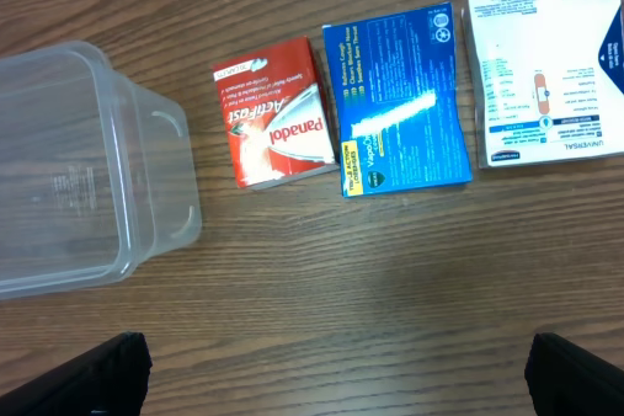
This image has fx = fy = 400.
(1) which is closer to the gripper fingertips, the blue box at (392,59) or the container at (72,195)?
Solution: The blue box.
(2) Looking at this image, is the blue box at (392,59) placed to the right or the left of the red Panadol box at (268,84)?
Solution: Right.
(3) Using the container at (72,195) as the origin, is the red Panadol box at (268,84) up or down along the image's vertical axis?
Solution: Up.
